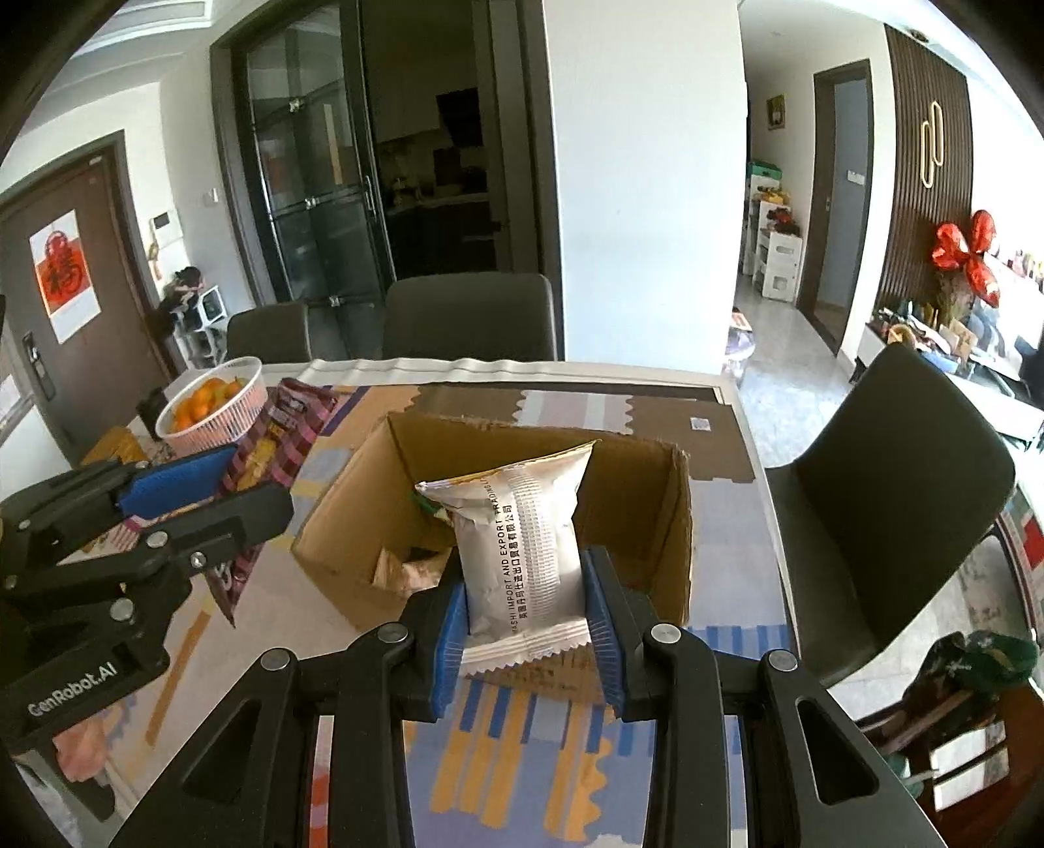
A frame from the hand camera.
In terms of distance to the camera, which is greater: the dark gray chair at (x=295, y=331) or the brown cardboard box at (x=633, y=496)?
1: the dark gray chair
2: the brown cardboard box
1
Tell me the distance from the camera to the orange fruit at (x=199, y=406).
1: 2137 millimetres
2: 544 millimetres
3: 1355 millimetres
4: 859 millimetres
2
